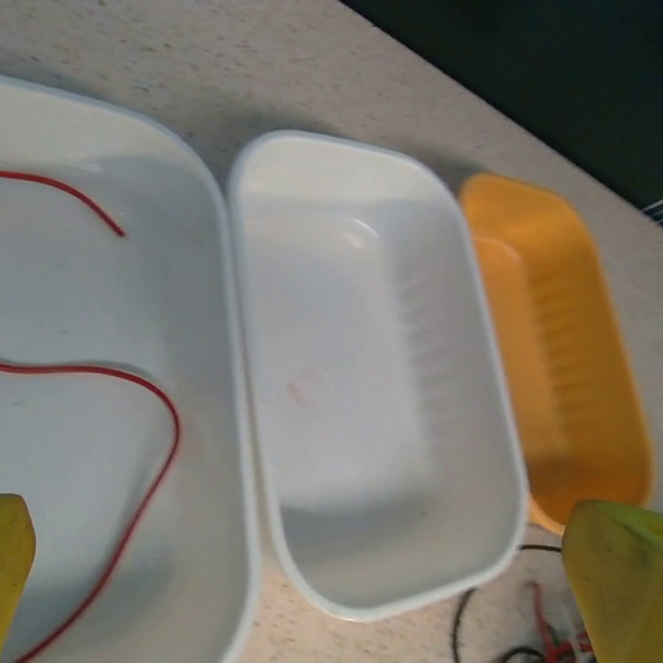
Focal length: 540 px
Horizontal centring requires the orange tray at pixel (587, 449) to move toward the left.
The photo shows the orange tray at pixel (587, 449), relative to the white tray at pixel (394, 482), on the right.
